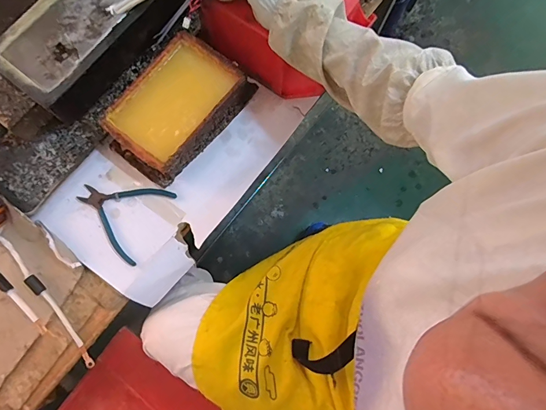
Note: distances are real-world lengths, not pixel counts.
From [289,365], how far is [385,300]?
262mm

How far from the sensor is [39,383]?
53.4cm

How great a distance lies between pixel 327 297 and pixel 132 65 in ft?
1.632

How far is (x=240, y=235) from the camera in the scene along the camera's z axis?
1.354m

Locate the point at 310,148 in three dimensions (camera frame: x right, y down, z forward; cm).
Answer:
(14.4, -22.0, 145.2)

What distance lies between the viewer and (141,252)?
0.561 m

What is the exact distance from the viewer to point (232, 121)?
0.624 meters

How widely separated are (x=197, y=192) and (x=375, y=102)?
29.8 centimetres

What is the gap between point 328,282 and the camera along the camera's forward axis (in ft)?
1.733

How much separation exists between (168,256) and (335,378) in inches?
11.77

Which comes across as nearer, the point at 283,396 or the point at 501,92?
the point at 501,92

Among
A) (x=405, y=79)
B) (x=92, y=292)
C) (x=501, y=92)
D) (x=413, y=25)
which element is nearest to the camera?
(x=501, y=92)

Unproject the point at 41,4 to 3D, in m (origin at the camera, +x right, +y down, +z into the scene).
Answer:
(-0.360, -0.312, 0.557)

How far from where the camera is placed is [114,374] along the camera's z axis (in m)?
0.587

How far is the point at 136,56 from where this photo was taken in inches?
24.14

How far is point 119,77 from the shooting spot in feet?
2.019

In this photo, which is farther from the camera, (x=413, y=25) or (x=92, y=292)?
(x=413, y=25)

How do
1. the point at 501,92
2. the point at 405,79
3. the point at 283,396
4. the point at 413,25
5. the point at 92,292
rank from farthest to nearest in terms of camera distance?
the point at 413,25, the point at 92,292, the point at 283,396, the point at 405,79, the point at 501,92

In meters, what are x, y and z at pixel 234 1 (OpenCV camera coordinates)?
(-0.056, -0.291, 0.527)

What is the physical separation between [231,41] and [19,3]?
0.405 meters

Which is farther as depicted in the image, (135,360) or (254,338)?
(135,360)

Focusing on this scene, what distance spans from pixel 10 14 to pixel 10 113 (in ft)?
0.816

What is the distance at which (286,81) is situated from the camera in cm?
58.3
